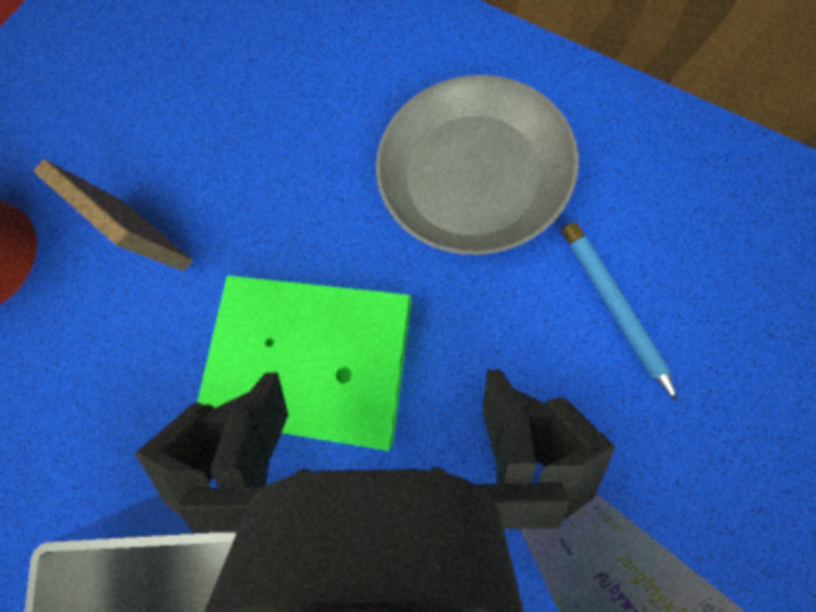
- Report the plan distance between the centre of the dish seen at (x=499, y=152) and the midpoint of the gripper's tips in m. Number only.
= 0.13
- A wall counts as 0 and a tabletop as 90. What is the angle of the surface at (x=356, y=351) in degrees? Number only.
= 90
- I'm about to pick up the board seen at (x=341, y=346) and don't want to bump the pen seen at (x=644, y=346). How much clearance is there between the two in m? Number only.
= 0.09
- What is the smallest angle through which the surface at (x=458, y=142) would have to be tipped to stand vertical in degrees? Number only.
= 90
